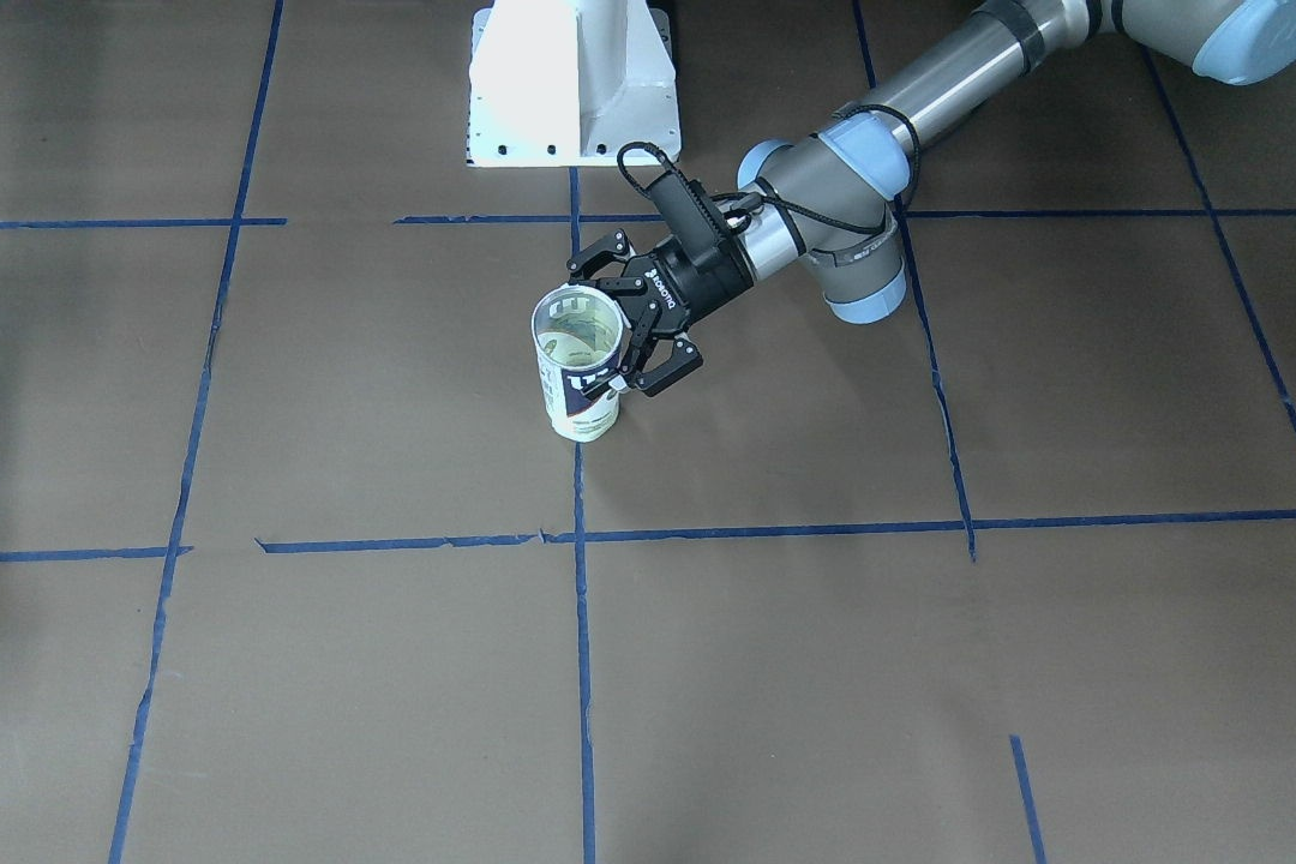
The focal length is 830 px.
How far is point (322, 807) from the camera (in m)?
0.72
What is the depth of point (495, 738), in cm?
75.3
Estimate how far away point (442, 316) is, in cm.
93.3
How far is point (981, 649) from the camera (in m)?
0.81
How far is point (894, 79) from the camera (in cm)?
81.4
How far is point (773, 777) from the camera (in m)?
0.75
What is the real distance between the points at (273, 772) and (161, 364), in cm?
44.8
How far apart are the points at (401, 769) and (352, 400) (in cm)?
37.8
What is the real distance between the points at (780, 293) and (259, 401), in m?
0.59
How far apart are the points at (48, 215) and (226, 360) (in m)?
0.31
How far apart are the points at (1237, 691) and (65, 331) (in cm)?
125.5
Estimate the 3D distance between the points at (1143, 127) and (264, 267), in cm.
113.0
